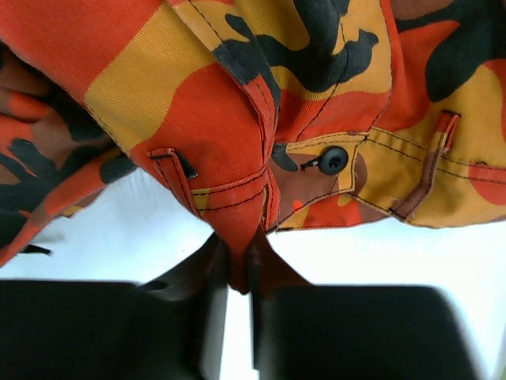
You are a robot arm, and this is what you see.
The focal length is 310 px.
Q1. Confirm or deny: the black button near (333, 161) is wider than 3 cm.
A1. No

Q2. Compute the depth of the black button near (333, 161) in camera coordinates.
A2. 17.3 cm from the camera.

